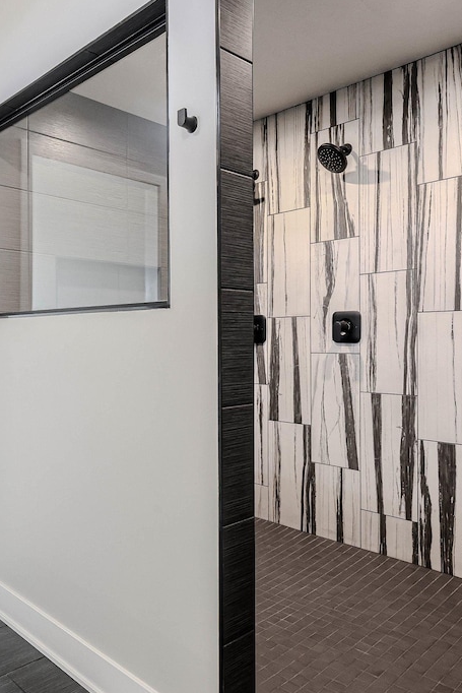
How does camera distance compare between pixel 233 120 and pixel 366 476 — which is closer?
pixel 233 120

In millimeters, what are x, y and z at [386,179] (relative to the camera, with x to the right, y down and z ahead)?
(735, -788, 2834)

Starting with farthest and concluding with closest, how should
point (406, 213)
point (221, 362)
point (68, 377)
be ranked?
point (406, 213)
point (68, 377)
point (221, 362)

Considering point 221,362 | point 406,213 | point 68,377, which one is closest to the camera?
point 221,362

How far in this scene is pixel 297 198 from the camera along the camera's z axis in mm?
3220

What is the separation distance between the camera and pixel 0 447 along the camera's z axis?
239 centimetres

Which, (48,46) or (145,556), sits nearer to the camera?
(145,556)

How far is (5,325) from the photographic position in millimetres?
2352

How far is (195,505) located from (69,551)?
736mm

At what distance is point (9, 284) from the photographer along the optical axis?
2.40 metres

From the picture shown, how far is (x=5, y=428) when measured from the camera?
2.35m

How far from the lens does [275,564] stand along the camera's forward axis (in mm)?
2723

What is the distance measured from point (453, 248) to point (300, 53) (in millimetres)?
1076

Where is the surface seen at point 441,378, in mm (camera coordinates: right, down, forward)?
(937, 147, 2612)

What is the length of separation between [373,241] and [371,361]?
0.58 metres

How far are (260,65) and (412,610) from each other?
95.8 inches

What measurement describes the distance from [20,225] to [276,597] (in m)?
1.86

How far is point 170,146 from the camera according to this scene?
62.6 inches

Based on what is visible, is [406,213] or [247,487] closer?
[247,487]

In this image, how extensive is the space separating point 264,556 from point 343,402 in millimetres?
872

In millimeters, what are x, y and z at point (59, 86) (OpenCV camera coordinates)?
(-628, -942, 2152)

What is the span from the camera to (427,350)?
2.66 m

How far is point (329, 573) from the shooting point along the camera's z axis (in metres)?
2.60
